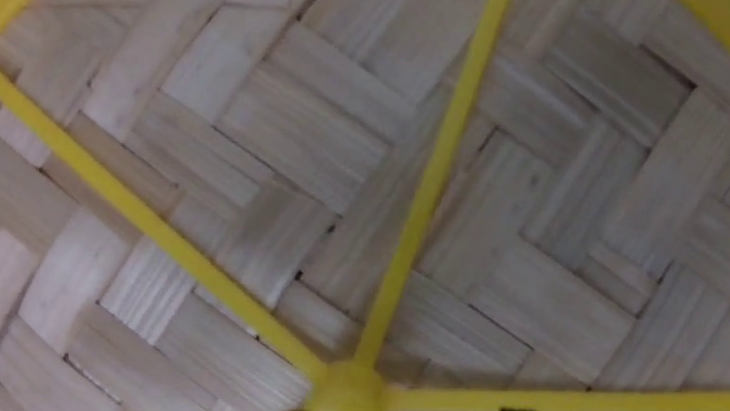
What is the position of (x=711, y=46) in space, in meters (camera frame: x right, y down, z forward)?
(0.064, -0.029, 0.159)

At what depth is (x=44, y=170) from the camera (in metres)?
0.166

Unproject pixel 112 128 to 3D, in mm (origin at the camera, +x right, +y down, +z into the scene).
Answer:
(-48, -14, 165)

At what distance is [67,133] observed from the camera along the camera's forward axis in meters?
0.165

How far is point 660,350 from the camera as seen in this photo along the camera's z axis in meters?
0.157

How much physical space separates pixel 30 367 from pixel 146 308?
0.028m

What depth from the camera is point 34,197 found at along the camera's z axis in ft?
0.541

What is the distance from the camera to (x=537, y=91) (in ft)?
0.514

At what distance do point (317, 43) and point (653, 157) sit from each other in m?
0.066

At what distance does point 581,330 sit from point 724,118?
0.048 m

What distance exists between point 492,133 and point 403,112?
0.017m

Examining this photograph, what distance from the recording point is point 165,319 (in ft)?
0.523

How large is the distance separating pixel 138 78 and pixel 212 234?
0.116ft

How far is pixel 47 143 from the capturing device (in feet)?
0.541

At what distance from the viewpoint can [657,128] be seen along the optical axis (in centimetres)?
15.8

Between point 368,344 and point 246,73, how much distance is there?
56mm

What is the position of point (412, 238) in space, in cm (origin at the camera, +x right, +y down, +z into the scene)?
(0.9, 0.6, 15.3)

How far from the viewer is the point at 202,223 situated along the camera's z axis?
157 mm
